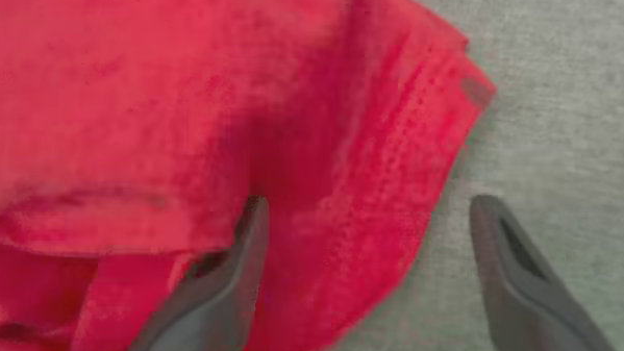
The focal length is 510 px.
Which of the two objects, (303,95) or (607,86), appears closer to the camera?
(303,95)

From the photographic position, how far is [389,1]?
0.11 m

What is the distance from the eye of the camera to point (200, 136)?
0.08 meters

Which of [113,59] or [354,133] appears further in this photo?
[354,133]

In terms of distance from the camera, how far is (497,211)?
9.6 centimetres

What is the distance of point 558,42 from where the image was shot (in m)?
0.13

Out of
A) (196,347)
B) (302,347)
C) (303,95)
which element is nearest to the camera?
(196,347)

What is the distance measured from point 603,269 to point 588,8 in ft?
0.22

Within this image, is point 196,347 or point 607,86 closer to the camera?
point 196,347

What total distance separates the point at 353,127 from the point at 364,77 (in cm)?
1.1

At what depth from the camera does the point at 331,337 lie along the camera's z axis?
117 millimetres

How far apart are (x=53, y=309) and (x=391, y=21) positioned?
0.09 metres

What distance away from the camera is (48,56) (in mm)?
86

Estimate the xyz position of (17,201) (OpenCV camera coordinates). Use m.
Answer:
(-0.048, 0.004, 0.087)

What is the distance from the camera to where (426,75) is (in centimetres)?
11.2

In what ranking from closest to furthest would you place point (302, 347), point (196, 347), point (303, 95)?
point (196, 347)
point (303, 95)
point (302, 347)

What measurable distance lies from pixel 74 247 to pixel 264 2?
2.15 inches

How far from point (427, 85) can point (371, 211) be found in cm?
3.1

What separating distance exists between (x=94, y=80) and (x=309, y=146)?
0.133ft

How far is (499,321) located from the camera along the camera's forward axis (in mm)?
84

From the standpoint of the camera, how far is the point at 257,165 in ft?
0.32

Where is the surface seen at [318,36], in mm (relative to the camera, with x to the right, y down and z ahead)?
(1, -26, 95)

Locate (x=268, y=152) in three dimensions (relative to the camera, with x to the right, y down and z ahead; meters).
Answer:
(-0.008, -0.004, 0.098)
